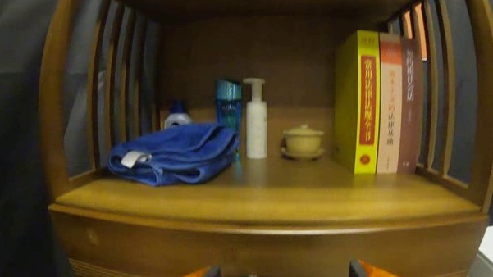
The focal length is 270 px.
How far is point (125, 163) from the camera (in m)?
0.361
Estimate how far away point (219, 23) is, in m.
0.578
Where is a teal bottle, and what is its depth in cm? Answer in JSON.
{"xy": [227, 102], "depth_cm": 55.1}
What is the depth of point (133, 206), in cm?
28.8
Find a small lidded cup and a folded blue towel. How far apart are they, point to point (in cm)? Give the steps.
Small lidded cup: pixel (303, 140), depth ≈ 55.1 cm
Folded blue towel: pixel (174, 152), depth ≈ 38.3 cm
Gap across the image ≈ 20.8 cm
Depth gap = 55.1 − 38.3 = 16.8 cm
Straight-line distance = √(gap across the image² + depth gap²) = √(20.8² + 16.8²) = 26.7 cm
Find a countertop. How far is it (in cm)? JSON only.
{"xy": [279, 197], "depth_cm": 33.6}
